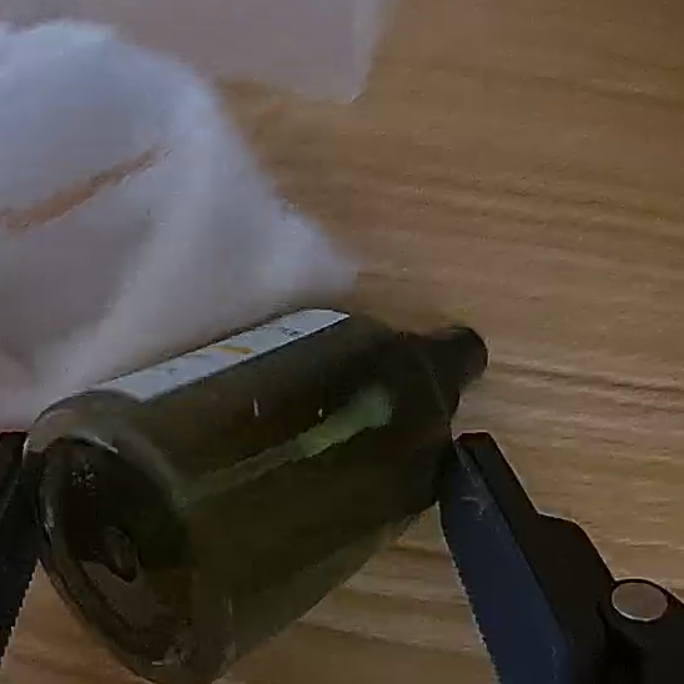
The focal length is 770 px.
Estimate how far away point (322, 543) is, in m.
0.093
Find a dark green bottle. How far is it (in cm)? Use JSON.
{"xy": [221, 484], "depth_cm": 8.7}
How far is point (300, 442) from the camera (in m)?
0.096
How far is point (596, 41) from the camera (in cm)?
23.4
